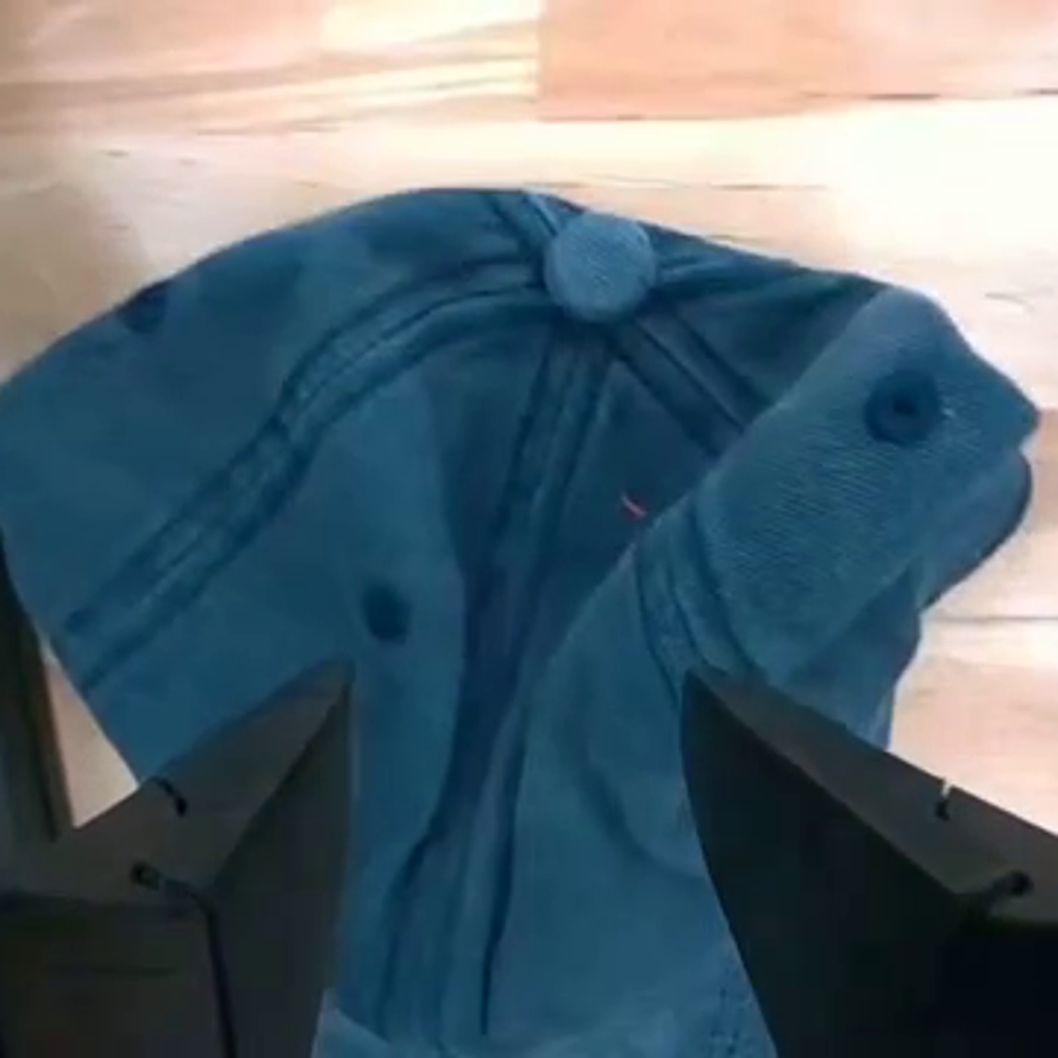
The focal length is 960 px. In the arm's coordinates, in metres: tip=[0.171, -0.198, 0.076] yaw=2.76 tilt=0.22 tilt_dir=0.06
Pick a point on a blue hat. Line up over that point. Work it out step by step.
Blue hat: pixel (530, 454)
Going straight down, the gripper lands at: (565, 487)
Offset right in the image ≈ -0.006 m
Offset up in the image ≈ 0.005 m
Image right, in the arm's axes = (cos(yaw), sin(yaw)) = (cos(2.76), sin(2.76)) = (-0.928, 0.372)
Image up, in the arm's axes = (-sin(yaw), cos(yaw)) = (-0.372, -0.928)
Move = offset right × image right + offset up × image up = -0.006 × (-0.928, 0.372) + 0.005 × (-0.372, -0.928) = (0.004, -0.007) m
Target = tip + move = (0.171, -0.198) + (0.004, -0.007) = (0.175, -0.205) m
Distance to move = √(0.004² + (-0.007)²) = 0.008 m
Lined up before moving (within 0.02 m)? 0.008 < 0.02, so yes
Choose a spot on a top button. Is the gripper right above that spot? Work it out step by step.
Top button: pixel (603, 263)
Going straight down, the gripper lands at: (565, 487)
Offset right in the image ≈ 0.003 m
Offset up in the image ≈ 0.037 m
Image right, in the arm's axes = (cos(yaw), sin(yaw)) = (cos(2.76), sin(2.76)) = (-0.928, 0.372)
Image up, in the arm's axes = (-sin(yaw), cos(yaw)) = (-0.372, -0.928)
Move = offset right × image right + offset up × image up = 0.003 × (-0.928, 0.372) + 0.037 × (-0.372, -0.928) = (-0.017, -0.033) m
Target = tip + move = (0.171, -0.198) + (-0.017, -0.033) = (0.154, -0.231) m
Distance to move = √((-0.017)² + (-0.033)²) = 0.037 m
Lined up (within 0.02 m)? 0.037 ≥ 0.02, so no
